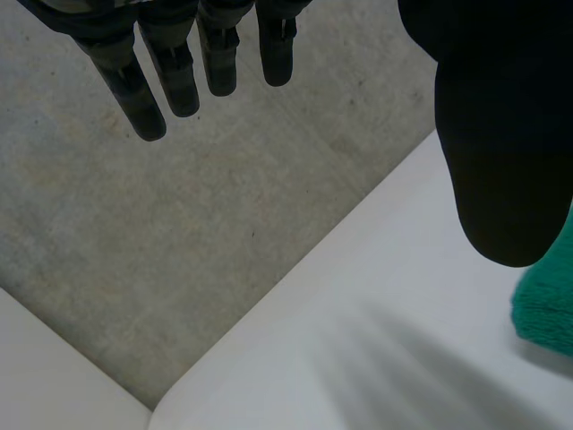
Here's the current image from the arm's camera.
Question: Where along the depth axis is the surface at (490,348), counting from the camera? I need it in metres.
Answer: The depth is 0.24 m.

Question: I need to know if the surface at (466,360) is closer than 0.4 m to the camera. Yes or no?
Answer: yes

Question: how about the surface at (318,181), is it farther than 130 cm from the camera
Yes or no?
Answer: no

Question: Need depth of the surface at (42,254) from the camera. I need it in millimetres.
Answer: 589 mm from the camera.

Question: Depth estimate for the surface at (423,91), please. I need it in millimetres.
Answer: Roughly 695 mm from the viewpoint.

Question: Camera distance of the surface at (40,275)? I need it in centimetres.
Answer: 59 cm, roughly.

